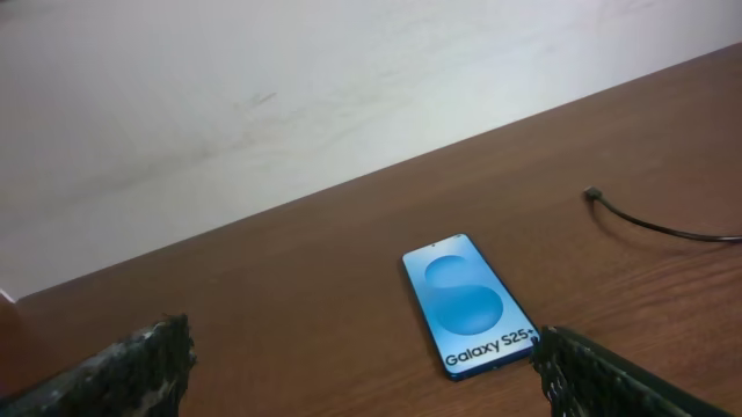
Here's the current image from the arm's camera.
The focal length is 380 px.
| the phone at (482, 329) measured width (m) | 0.074 |
